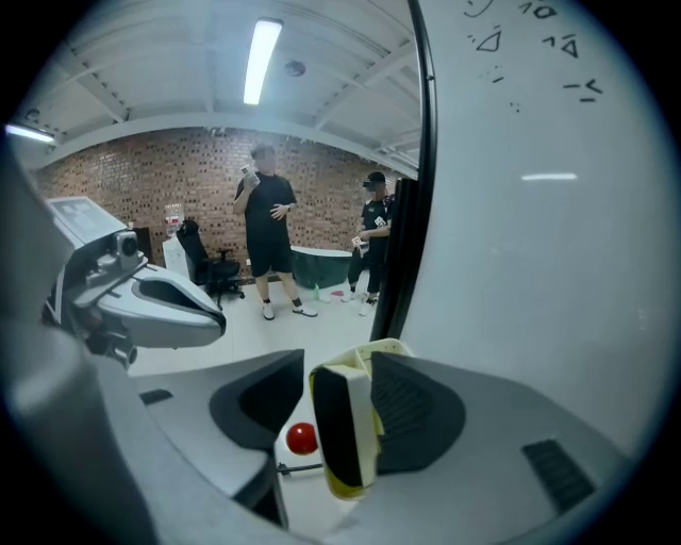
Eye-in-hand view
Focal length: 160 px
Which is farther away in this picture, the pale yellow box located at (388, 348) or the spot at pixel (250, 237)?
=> the spot at pixel (250, 237)
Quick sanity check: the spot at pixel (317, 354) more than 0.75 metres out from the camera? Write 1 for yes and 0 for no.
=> 1
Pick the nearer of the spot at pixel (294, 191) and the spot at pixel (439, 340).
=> the spot at pixel (439, 340)
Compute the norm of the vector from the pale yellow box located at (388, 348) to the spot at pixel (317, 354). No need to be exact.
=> about 1.4 metres
